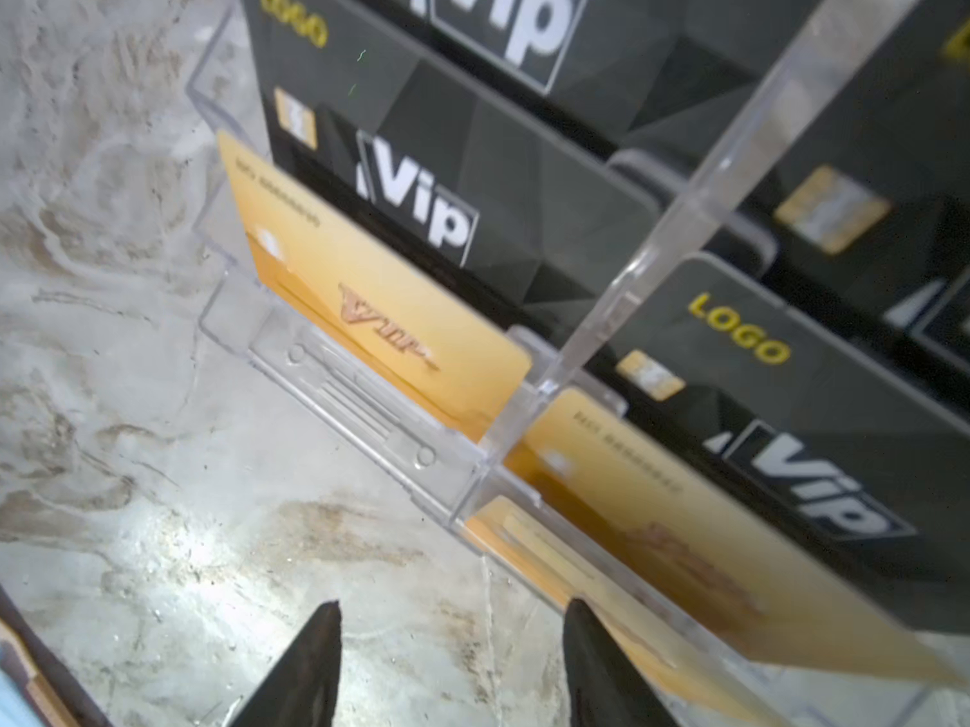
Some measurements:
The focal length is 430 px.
State whether the credit cards @ (379, 296) appears left or right of the gripper. Answer in JSON.
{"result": "left"}
How far away along the pointing direction is the credit cards @ (379, 296) from the gripper fingertips, in cm? No need to be exact. Answer in JSON.
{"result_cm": 4}
Am I supposed to move up or down in my camera frame to point at the credit cards @ (379, 296)? Answer in JSON.
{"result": "up"}
